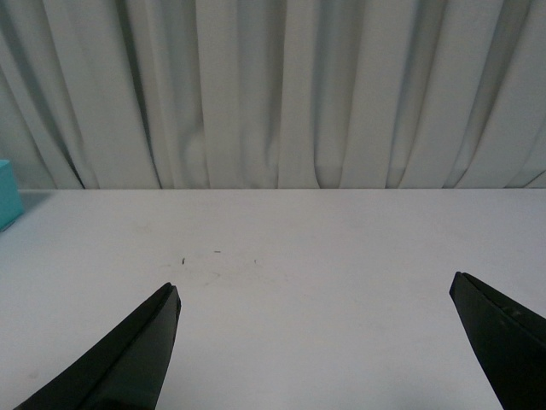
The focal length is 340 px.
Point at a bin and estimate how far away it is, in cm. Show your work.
Pixel: (7, 192)
Edges: (11, 164), (11, 223)
Size in the image = 223 − 164 = 59 px
Real size ≈ 10.4 cm
Depth = focal length × real size ÷ size in the image = 340 × 10.4 ÷ 59 = 59.9 cm
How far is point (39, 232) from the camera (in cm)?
57.9
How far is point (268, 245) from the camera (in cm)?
55.3
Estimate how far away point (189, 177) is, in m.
0.669
